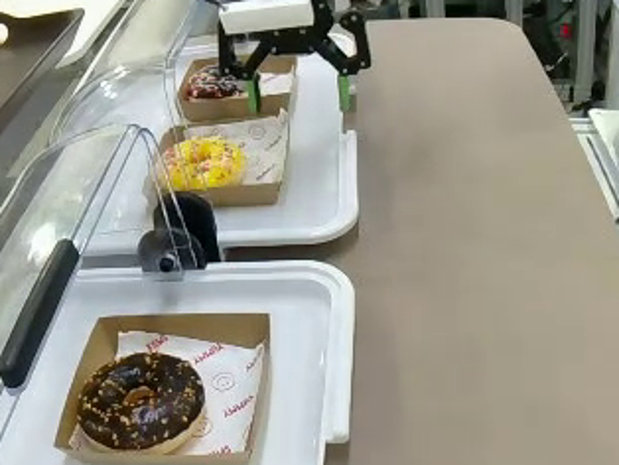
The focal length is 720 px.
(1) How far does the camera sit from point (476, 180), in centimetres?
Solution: about 72 centimetres
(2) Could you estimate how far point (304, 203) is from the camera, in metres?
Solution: about 0.69 metres
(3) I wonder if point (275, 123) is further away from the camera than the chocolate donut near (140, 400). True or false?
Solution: true
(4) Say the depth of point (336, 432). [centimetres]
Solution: about 46 centimetres
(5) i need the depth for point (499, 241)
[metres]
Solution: about 0.64 metres
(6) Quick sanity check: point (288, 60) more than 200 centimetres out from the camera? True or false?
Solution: false
